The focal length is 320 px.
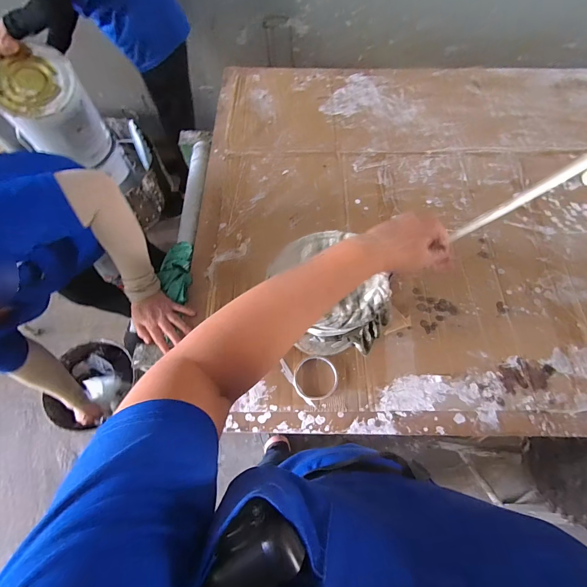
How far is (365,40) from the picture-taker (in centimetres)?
149.5

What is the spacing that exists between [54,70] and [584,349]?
1654mm

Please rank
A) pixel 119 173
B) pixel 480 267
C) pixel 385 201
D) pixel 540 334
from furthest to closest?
pixel 119 173, pixel 385 201, pixel 480 267, pixel 540 334

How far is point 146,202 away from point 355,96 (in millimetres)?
1083

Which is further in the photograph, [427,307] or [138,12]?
[138,12]

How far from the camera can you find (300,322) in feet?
1.02

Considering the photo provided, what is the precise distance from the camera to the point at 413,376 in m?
0.61

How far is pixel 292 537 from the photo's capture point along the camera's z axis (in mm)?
165

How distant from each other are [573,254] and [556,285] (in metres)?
0.10

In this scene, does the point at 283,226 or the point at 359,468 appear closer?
the point at 359,468

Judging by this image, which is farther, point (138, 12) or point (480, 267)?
point (138, 12)

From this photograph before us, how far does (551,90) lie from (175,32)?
1.21 metres

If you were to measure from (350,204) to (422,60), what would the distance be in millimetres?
1337

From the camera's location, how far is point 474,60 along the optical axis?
1613 mm

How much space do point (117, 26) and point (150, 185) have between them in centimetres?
61.9

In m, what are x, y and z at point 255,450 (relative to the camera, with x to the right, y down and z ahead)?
(-0.148, 0.617, 1.257)

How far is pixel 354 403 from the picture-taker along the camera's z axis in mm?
595

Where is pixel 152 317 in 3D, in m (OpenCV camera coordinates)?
(-0.289, 0.050, 0.658)

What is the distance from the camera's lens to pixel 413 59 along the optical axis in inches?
62.52

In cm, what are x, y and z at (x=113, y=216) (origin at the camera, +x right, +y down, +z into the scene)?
(-33.0, -14.1, 58.5)

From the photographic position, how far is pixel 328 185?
0.81 meters

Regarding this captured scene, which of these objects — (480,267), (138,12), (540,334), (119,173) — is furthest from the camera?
(119,173)

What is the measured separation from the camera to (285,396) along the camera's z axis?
1.964 ft
